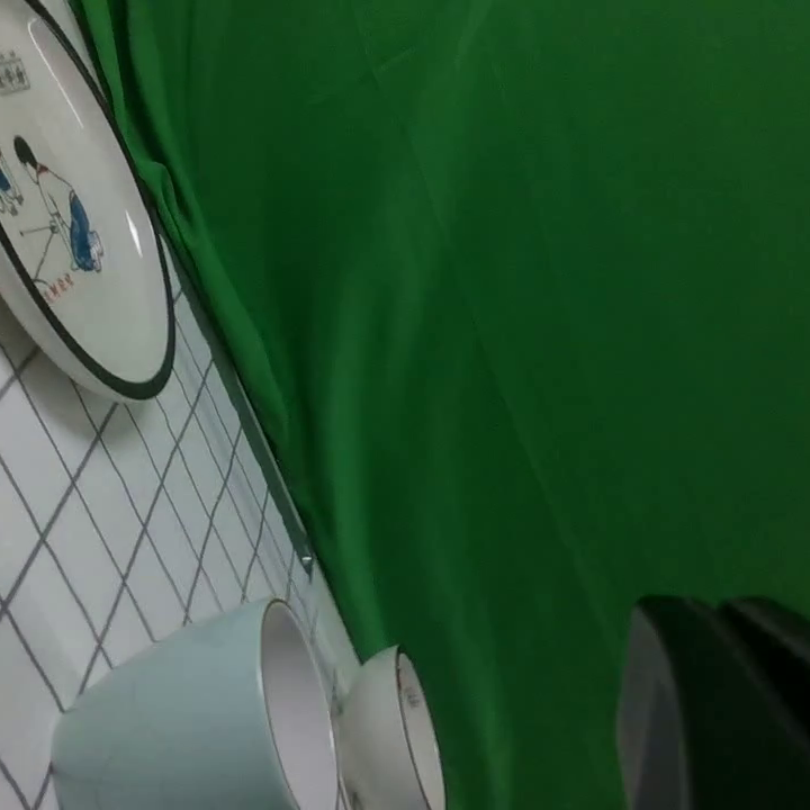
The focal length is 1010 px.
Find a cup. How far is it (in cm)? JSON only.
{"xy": [196, 732], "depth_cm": 30.0}
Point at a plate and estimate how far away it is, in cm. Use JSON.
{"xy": [35, 164], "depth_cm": 44.0}
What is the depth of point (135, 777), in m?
0.306
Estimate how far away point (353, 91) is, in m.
0.590
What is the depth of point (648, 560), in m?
0.711
